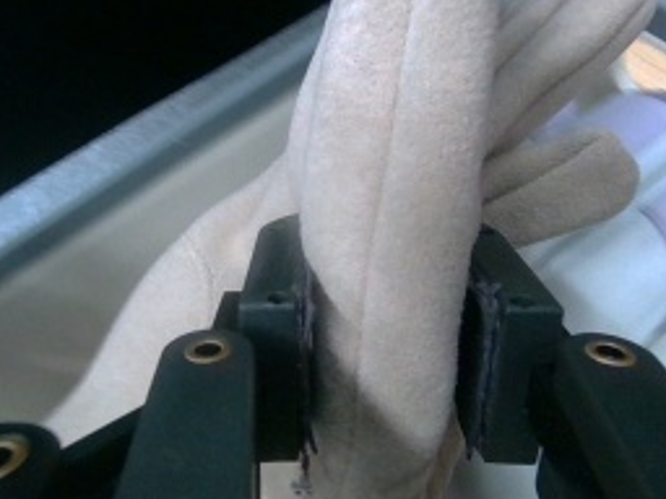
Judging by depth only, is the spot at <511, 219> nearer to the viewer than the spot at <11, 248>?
Yes

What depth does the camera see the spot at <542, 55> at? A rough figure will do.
Around 0.10 m

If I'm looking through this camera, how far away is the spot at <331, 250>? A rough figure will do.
Around 0.08 m

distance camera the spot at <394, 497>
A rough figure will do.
Around 0.09 m

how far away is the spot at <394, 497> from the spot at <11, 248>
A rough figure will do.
Around 0.15 m

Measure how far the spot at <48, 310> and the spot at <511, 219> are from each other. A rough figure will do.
Around 0.16 m

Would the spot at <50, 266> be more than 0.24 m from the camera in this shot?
No

